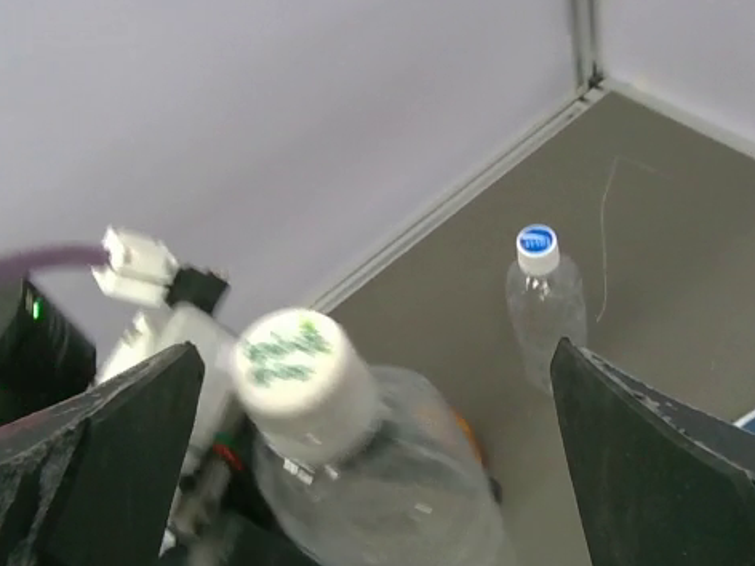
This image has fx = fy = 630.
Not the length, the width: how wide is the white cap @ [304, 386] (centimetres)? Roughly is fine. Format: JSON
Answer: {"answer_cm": 3}
